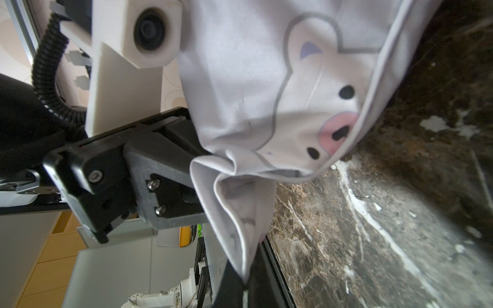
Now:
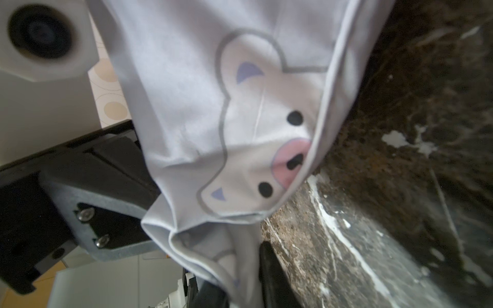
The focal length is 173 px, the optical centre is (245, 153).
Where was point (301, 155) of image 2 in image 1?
[347, 127]
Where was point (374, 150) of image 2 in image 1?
[411, 135]
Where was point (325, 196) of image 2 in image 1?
[355, 182]
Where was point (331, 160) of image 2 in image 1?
[363, 147]
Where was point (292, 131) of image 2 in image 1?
[342, 104]
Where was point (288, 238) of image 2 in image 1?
[312, 224]
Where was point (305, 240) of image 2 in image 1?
[331, 224]
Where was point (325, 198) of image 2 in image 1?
[355, 183]
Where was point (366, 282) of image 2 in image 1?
[395, 262]
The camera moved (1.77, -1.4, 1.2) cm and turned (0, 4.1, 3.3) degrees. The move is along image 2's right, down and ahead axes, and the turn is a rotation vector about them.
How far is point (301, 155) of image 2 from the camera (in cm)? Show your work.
Same point in image 1: (347, 127)
Lens distortion: small
With the camera's turn undone = (347, 127) rotated by (0, -4.1, -3.3) degrees = (329, 123)
Parallax in y = 123 - 155 = -32 px
Pixels from centre = 123 - 153 = -30 px
Depth = (focal length * move down - pixels from centre * move ahead) / parallax = (173 * (-1.4) - (-30) * 1.2) / (-32) = (-242.2 - (-36)) / (-32) = -206.2 / (-32) = 6.4 cm
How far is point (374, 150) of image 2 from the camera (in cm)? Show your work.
Same point in image 1: (411, 135)
Lens distortion: small
With the camera's turn undone = (411, 135) rotated by (0, -4.1, -3.3) degrees = (388, 128)
Parallax in y = 128 - 150 = -22 px
Pixels from centre = 128 - 153 = -25 px
Depth = (focal length * move down - pixels from centre * move ahead) / parallax = (173 * (-1.4) - (-25) * 1.2) / (-22) = (-242.2 - (-30)) / (-22) = -212.2 / (-22) = 9.6 cm
